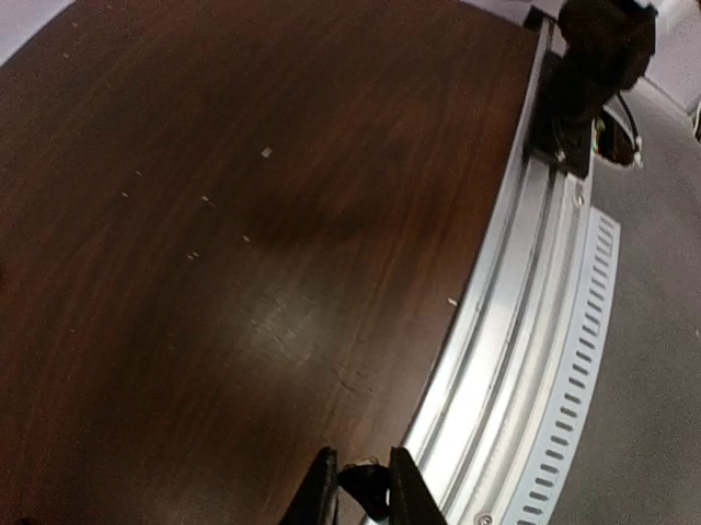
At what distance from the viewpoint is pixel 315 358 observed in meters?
0.232

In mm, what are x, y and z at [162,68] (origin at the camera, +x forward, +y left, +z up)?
(309, 207, 216)

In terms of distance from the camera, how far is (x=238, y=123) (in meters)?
0.288

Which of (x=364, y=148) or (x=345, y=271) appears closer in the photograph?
(x=345, y=271)

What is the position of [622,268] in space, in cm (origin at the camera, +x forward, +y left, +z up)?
(27.5, -23.6, 0.5)

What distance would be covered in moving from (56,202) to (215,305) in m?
0.194

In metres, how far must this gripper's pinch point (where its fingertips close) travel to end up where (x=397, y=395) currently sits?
0.140

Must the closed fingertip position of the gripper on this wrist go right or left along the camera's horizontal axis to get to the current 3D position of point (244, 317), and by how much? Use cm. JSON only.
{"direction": "left", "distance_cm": 7.8}

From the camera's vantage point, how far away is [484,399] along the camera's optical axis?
23.1 centimetres

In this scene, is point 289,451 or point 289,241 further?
point 289,241

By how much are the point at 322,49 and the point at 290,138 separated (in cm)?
12.6

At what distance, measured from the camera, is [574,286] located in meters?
0.264

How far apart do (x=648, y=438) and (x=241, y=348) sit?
0.335 metres

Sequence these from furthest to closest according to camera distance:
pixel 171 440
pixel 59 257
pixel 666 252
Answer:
pixel 666 252 → pixel 59 257 → pixel 171 440

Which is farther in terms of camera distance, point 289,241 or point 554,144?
point 554,144

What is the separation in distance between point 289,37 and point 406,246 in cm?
26.6

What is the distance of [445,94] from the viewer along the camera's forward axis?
0.321 m

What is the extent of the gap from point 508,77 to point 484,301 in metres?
0.262

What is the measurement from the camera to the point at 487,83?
1.096 feet

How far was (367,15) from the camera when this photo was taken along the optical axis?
35.8cm

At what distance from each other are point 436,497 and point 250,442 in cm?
12.5

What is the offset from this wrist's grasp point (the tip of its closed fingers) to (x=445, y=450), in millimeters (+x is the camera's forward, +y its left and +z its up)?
(124, -54, -62)

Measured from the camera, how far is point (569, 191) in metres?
0.294

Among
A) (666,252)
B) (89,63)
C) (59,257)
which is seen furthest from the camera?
(89,63)

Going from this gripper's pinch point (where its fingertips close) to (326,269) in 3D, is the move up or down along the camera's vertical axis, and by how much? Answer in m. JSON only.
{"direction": "up", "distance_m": 0.056}

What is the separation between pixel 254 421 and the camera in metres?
0.215

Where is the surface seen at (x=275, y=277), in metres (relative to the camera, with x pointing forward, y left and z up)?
(0.247, 0.058, -0.002)
